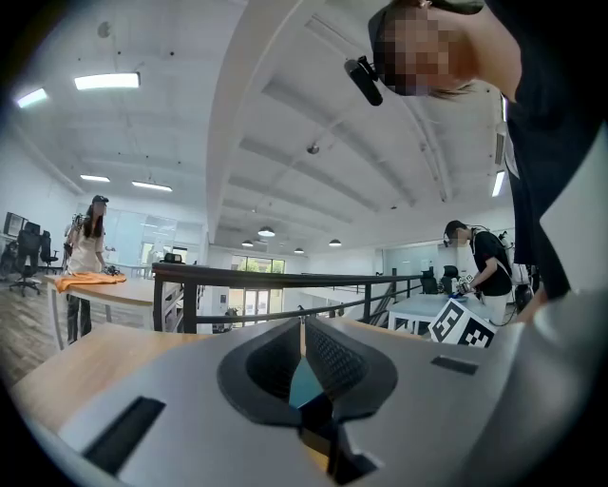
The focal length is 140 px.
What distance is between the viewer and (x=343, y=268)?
263.81 inches

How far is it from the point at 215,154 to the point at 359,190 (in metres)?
4.520

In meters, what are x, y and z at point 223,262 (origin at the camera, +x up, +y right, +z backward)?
(-0.772, -3.584, -5.956)

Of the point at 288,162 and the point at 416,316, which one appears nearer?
the point at 416,316

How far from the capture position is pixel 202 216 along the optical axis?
4.405 m

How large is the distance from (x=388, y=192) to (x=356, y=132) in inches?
112.65

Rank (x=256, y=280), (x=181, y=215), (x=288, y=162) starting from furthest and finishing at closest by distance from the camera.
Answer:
1. (x=181, y=215)
2. (x=288, y=162)
3. (x=256, y=280)

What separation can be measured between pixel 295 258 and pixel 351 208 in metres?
3.439

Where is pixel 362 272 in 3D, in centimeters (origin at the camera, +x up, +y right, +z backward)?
(-127.1, 270.8, -626.4)

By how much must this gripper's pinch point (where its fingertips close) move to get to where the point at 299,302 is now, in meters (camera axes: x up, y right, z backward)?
(-3.000, -0.205, -7.122)

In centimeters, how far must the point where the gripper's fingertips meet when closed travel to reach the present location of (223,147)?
172.6

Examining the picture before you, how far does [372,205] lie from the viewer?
18.098 ft

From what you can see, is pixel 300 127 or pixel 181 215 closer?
pixel 300 127

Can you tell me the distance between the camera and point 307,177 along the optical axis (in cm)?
398.5

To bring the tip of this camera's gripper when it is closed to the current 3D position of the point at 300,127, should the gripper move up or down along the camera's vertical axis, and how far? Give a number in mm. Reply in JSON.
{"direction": "up", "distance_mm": 2408}

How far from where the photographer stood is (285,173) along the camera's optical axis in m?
3.707

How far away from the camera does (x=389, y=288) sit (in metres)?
4.934

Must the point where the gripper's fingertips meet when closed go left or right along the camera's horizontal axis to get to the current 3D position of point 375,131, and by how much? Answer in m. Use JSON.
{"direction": "right", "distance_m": 1.426}

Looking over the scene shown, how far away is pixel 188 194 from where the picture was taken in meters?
4.118

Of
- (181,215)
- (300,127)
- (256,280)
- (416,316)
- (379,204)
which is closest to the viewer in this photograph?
(256,280)

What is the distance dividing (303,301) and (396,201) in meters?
6.399

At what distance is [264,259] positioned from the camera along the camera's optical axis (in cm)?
655.3

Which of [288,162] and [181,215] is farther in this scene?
[181,215]

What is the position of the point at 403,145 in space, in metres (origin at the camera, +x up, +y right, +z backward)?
(2.170, 2.164, -2.371)

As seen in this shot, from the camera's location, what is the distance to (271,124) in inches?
91.79

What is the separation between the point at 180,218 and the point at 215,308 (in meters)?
5.092

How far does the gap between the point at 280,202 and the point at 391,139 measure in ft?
13.037
